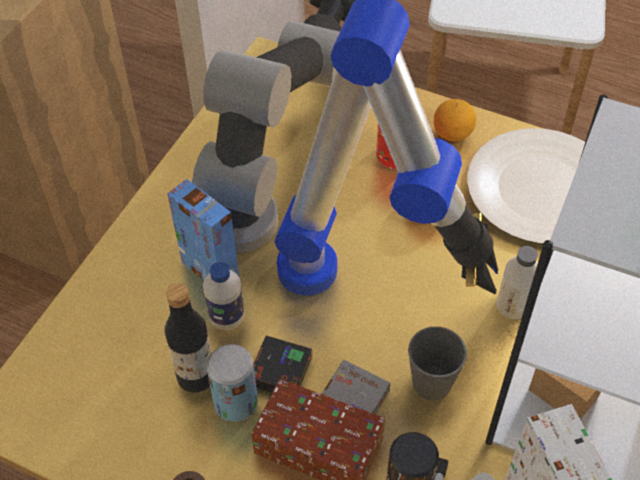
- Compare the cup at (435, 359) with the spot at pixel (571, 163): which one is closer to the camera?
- the cup at (435, 359)
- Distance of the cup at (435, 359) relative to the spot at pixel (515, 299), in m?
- 0.16 m
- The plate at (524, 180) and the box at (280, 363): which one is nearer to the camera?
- the box
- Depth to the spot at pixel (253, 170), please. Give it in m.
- 1.52 m
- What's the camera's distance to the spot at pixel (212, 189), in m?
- 1.54 m
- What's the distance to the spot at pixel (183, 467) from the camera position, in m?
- 1.40 m
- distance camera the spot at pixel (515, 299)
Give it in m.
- 1.51 m
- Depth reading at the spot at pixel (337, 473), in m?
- 1.34 m
